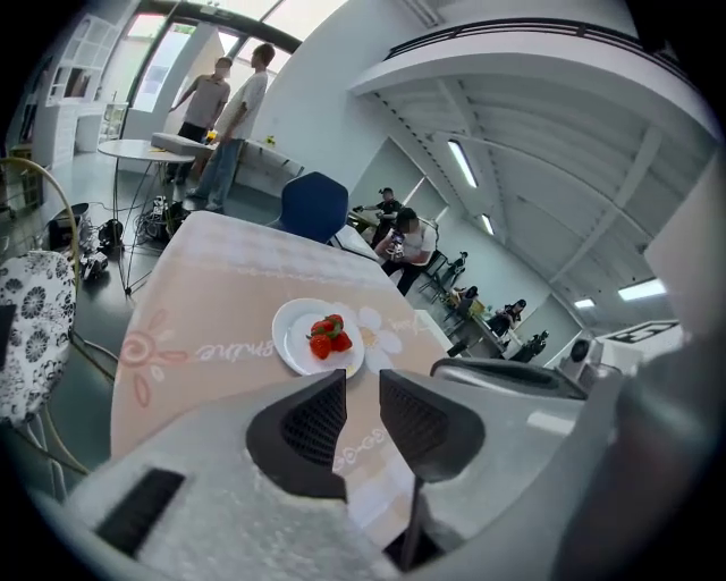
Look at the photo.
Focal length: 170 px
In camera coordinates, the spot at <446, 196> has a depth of 488.7 cm.
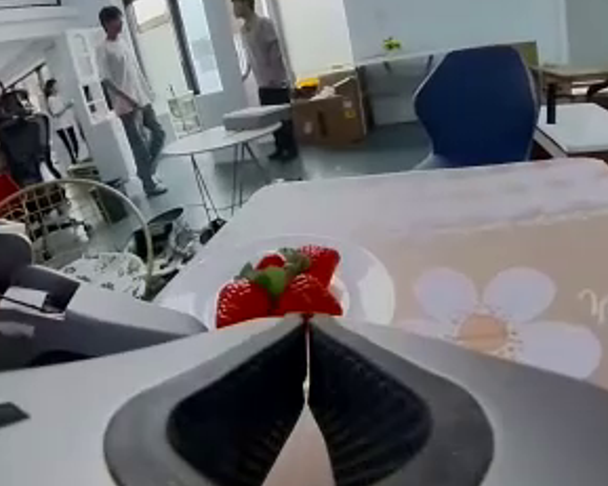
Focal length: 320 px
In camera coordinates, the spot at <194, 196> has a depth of 257.1 cm.
